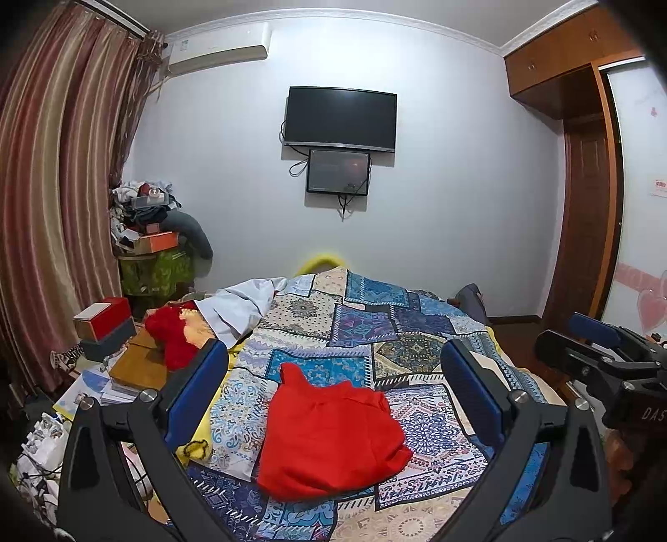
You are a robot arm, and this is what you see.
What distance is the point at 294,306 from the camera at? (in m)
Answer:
0.88 metres
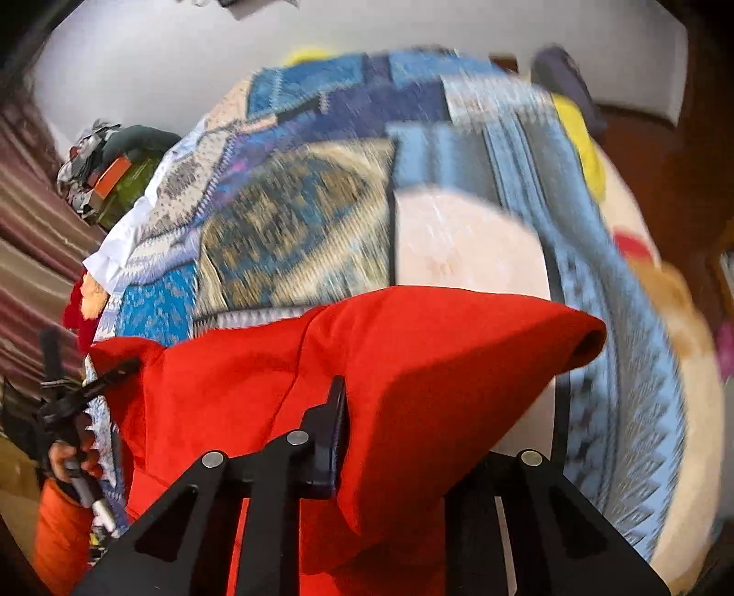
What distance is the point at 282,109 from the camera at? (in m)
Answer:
0.42 metres
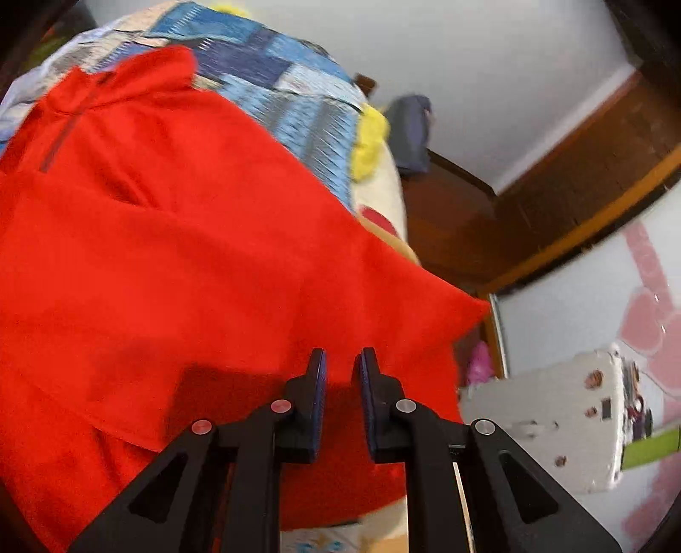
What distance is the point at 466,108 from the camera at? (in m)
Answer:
1.17 metres
